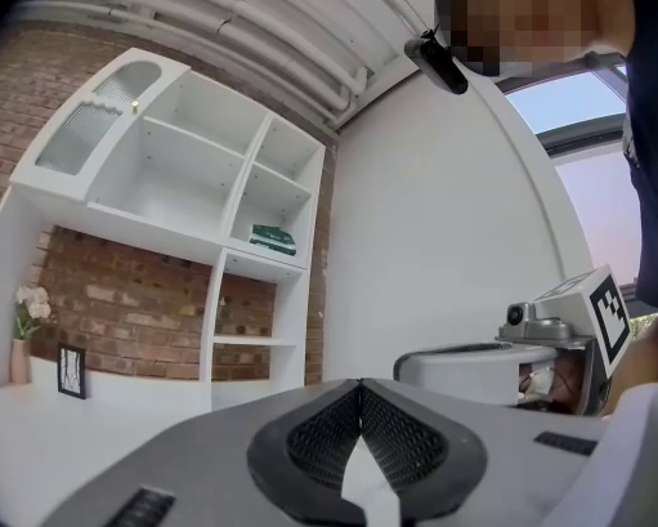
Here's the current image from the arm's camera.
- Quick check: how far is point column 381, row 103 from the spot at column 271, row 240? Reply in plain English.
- 58.3 inches or so.
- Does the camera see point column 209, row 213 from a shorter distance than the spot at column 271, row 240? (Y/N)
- N
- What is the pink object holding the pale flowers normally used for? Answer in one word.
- Display
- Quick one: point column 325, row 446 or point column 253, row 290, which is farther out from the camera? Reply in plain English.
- Point column 253, row 290 sits farther back.
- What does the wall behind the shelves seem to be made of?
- Reddish-brown bricks
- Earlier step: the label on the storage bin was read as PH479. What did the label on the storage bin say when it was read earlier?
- It said PH479.
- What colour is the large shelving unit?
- The large shelving unit is white.
